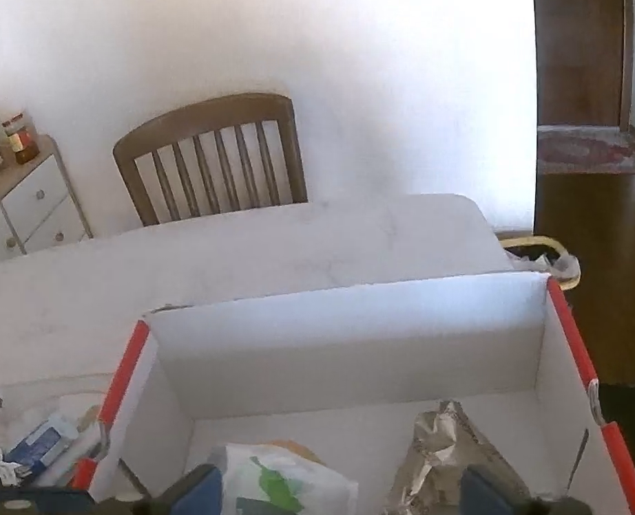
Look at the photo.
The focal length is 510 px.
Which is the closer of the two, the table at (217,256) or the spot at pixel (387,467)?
spot at pixel (387,467)
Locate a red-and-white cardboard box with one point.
(565,325)
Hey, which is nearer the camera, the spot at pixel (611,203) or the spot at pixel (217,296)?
spot at pixel (217,296)
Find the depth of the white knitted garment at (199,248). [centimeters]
Not visible
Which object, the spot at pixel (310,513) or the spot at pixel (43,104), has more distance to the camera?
spot at pixel (43,104)
